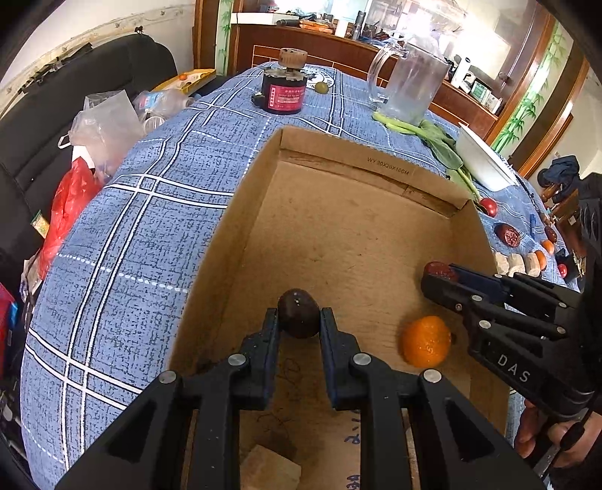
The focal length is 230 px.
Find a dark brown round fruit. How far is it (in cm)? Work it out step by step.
Position in the image: (297, 308)
Opposite edges: (298, 288), (298, 338)
Apparent span = 338 - 288 = 50 px
True span: about 2.6 cm
Depth = focal length * true span / apparent span = 230 * 2.6 / 50 = 12.0 cm
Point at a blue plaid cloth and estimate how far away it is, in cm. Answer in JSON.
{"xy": [109, 307], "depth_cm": 10.8}
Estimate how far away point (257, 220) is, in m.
0.165
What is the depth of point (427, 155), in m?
0.276
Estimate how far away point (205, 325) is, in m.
0.108
